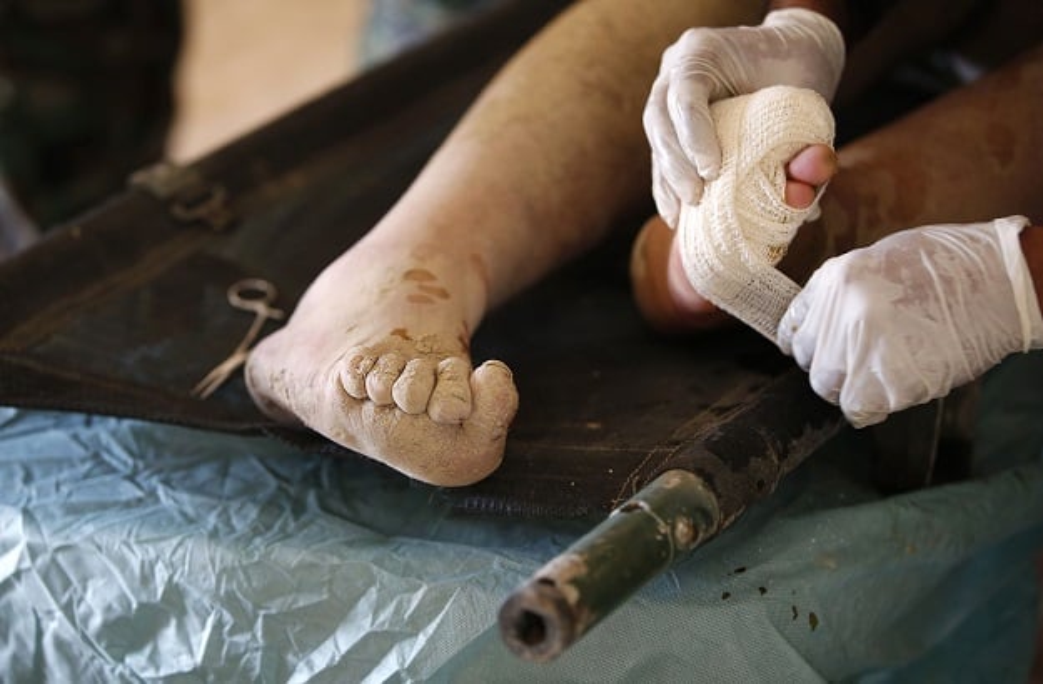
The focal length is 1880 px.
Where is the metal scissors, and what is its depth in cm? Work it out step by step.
Pixel: (261, 311)
Edges: (206, 397), (266, 281)
Size in the image = √((266 - 206)² + (397 - 281)²) = 131 px
Physical size ≈ 10.4 cm
Depth = focal length × physical size / size in the image = 1880 × 10.4 / 131 = 149.3 cm
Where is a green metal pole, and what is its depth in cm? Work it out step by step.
Pixel: (608, 564)
Edges: (508, 644), (708, 487)
Size in the image = √((708 - 508)² + (644 - 487)²) = 254 px
Physical size ≈ 13.9 cm
Depth = focal length × physical size / size in the image = 1880 × 13.9 / 254 = 102.9 cm
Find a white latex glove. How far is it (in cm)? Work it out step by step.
Pixel: (721, 79)
Edges: (653, 157), (816, 12)
Size in the image = √((816 - 653)² + (157 - 12)²) = 218 px
Physical size ≈ 14.2 cm
Depth = focal length × physical size / size in the image = 1880 × 14.2 / 218 = 122.5 cm
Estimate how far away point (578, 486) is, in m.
1.21
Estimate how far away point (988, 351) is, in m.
1.14
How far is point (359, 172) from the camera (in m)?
1.66
